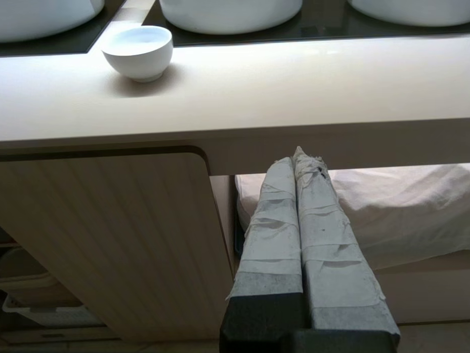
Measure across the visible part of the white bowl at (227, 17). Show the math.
True span ≈ 26.4 cm
Edge pixels: (165, 17), (292, 17)
Apparent span = 292 - 165 = 127 px
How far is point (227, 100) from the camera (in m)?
0.495
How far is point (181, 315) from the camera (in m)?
0.914
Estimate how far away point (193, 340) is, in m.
1.082
